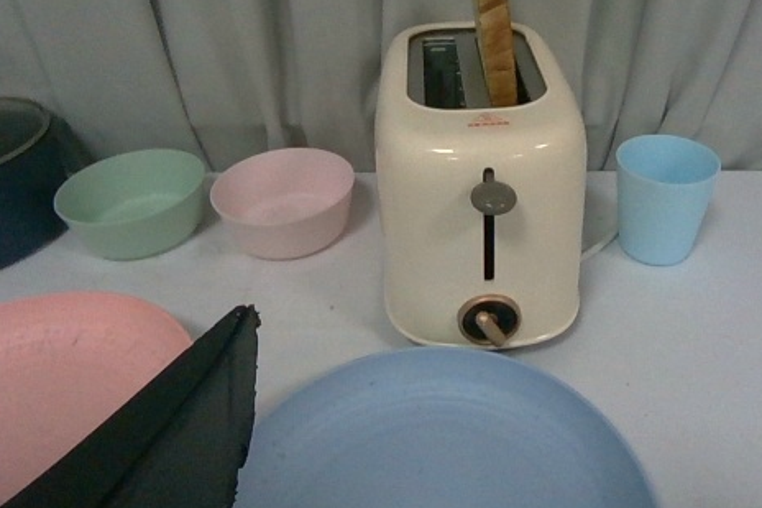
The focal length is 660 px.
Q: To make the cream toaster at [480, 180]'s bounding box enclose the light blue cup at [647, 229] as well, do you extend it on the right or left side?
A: Right.
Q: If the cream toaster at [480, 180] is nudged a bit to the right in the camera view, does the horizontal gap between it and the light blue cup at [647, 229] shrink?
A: Yes.
